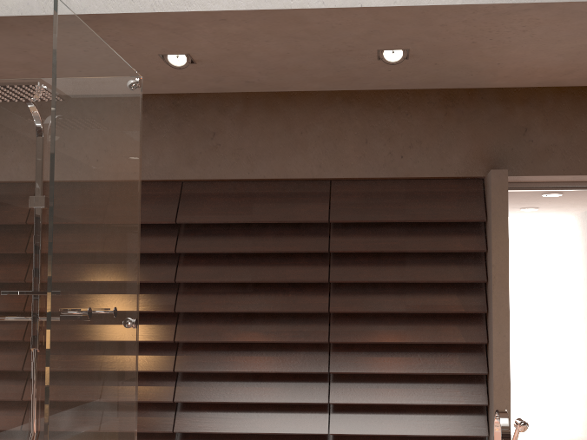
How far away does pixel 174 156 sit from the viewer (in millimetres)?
5090

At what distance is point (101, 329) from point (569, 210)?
3.35 meters

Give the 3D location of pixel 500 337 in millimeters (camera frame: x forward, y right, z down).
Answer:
(4483, 1226, 694)

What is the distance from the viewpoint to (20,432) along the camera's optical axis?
3.37 metres

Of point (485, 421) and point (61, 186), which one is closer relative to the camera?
point (61, 186)

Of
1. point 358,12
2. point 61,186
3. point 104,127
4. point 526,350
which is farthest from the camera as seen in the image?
point 526,350

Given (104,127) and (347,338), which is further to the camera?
(347,338)

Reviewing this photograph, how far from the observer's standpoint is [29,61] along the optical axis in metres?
4.27

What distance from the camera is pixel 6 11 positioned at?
362cm

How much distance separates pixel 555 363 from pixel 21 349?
10.9 feet

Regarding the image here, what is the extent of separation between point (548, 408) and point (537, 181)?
1.49 metres

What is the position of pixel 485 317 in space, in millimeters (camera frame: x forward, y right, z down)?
(4802, 1217, 615)

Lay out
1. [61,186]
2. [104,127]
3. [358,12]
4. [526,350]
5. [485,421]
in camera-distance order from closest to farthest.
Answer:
[61,186]
[104,127]
[358,12]
[485,421]
[526,350]

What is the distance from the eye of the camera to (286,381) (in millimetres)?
4842

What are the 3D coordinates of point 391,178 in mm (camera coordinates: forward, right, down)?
(4949, 629, -267)

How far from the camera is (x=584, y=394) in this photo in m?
4.90

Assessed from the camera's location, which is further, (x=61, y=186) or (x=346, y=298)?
(x=346, y=298)

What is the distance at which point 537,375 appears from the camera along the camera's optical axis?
494cm

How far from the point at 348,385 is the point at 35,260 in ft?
7.16

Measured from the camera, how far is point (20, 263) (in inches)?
136

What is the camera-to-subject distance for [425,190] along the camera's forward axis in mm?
4917

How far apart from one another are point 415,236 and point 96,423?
2556 mm

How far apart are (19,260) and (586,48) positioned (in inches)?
116
